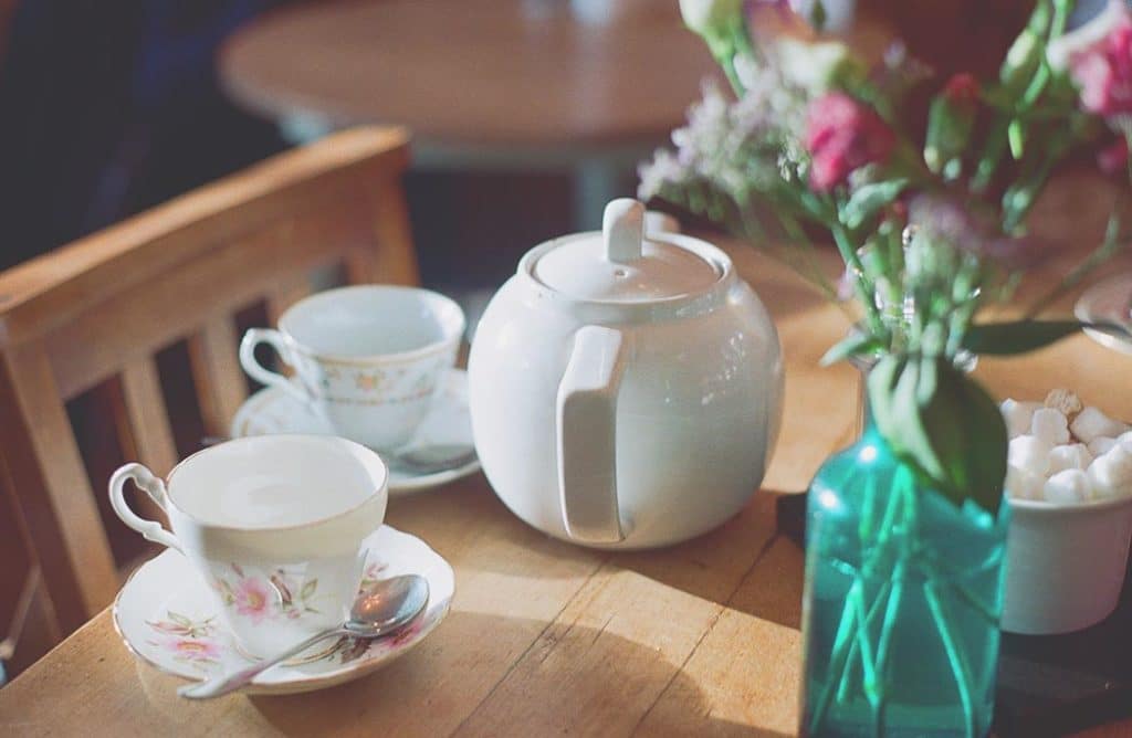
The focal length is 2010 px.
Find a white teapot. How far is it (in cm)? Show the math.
Position in the image: (625, 386)
Endpoints: (621, 546), (628, 199)
Size in the image = √((628 - 621)² + (546 - 199)²) = 347 px
Physical size ≈ 15.5 cm
Distance from the camera = focal length · physical size / size in the image = 2010 · 15.5 / 347 = 89.8 cm
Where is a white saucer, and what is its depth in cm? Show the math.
Position in the image: (207, 647)
Endpoints: (119, 631), (449, 603)
Size in the image = √((449 - 119)² + (631 - 603)²) = 331 px
Physical size ≈ 14.2 cm
Distance from the camera = focal length · physical size / size in the image = 2010 · 14.2 / 331 = 86.2 cm
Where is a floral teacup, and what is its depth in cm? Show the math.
Position in the image: (269, 528)
Endpoints: (109, 493), (366, 551)
Size in the image = √((366 - 109)² + (551 - 493)²) = 263 px
Physical size ≈ 11.0 cm
Distance from the camera = focal length · physical size / size in the image = 2010 · 11.0 / 263 = 84.1 cm
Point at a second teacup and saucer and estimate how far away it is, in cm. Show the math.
Position in the image: (426, 436)
Endpoints: (236, 414), (471, 440)
Size in the image = √((471 - 236)² + (440 - 414)²) = 236 px
Physical size ≈ 12.5 cm
Distance from the camera = focal length · physical size / size in the image = 2010 · 12.5 / 236 = 106.5 cm
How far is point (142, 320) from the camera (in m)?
1.109
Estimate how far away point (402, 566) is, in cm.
90.3
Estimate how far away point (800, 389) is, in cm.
110.1
